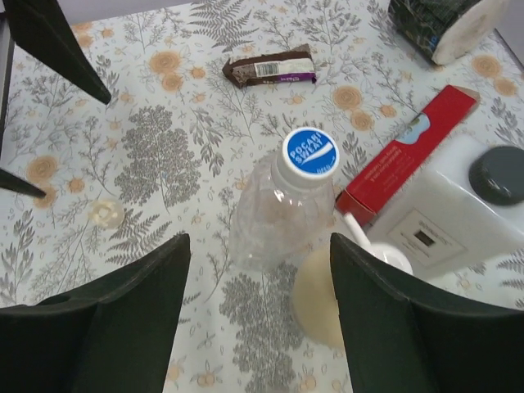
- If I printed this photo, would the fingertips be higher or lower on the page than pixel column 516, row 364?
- Higher.
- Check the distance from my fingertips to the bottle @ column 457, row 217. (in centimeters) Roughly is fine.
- 14 centimetres.
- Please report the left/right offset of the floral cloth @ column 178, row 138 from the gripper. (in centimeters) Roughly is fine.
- 11 centimetres left.
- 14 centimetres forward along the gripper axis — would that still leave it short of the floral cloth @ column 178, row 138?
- Yes.
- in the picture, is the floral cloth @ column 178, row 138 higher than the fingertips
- Yes.
